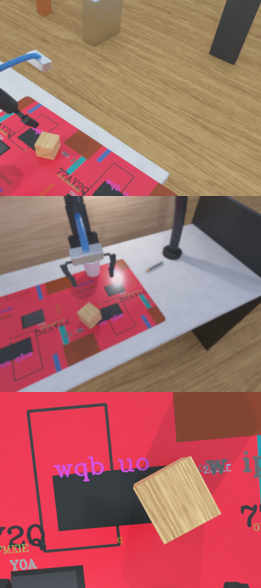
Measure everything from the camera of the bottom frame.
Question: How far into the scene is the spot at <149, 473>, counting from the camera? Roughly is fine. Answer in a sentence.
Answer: It's about 28 cm away.

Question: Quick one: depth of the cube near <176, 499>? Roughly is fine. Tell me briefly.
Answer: Estimated at 23 cm.

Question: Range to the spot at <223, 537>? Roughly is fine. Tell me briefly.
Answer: Close to 28 cm.

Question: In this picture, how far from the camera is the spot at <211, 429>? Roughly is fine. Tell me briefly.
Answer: Depth: 27 cm.

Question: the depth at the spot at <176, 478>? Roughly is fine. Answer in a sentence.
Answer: I'd estimate 23 cm.

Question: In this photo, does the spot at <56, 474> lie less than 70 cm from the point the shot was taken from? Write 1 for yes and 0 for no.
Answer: 1

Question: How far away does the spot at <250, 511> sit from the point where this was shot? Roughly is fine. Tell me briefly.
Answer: About 28 cm.

